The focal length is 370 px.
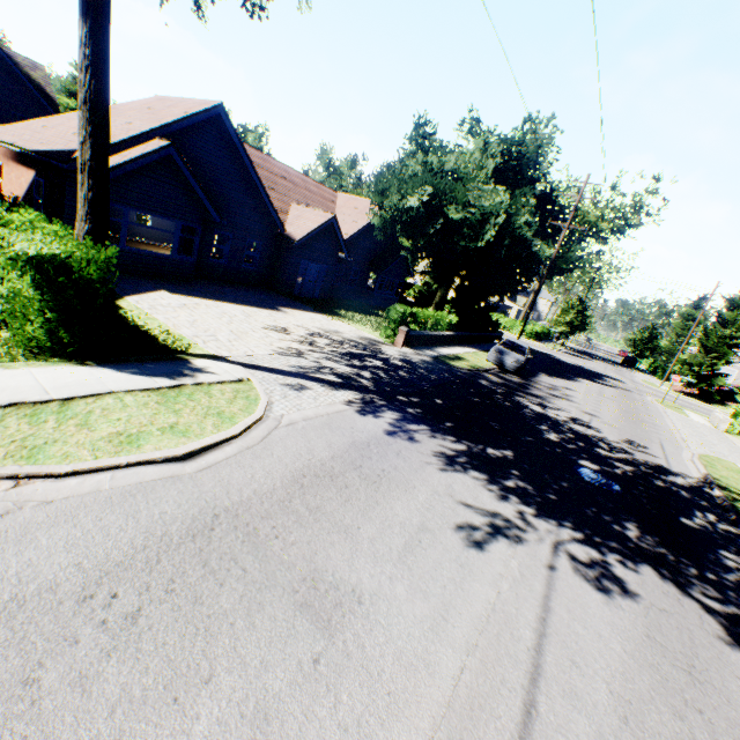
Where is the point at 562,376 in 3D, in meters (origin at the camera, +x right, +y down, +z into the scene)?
(13.45, 0.44, 25.86)

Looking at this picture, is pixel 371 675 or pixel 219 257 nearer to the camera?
pixel 371 675

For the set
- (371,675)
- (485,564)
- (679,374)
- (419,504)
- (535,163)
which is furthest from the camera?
(679,374)

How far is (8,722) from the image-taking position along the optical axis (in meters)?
2.43

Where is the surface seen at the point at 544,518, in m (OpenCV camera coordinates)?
(3.28, 2.80, 6.96)

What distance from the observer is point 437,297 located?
2673cm

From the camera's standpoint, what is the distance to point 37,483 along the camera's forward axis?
424cm

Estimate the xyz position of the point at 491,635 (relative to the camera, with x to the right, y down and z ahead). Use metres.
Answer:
(1.38, 3.01, 4.20)

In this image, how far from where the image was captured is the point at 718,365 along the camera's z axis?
123 feet

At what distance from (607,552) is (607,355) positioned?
79122 mm

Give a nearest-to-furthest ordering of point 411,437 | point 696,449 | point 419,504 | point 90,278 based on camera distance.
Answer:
point 419,504 < point 90,278 < point 411,437 < point 696,449

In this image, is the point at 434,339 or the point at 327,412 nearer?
the point at 327,412

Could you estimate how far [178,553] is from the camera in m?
3.96

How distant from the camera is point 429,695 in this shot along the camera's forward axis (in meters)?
3.39

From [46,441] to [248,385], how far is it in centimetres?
382

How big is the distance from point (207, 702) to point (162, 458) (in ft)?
10.4

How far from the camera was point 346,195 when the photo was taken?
101 ft

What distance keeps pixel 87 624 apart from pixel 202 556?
108 centimetres

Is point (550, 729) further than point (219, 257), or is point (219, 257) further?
point (219, 257)

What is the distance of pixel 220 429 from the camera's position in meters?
6.29

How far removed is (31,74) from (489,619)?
54.2 m

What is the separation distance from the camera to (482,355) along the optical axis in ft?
75.5

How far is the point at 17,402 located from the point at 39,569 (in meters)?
3.15
